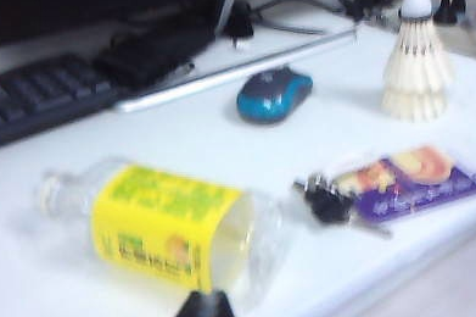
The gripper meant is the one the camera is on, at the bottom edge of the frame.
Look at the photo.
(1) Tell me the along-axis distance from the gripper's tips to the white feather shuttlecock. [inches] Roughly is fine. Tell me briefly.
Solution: About 15 inches, forward only.
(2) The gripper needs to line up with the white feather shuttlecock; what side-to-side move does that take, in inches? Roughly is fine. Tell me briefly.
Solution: Looks like 6 inches right.
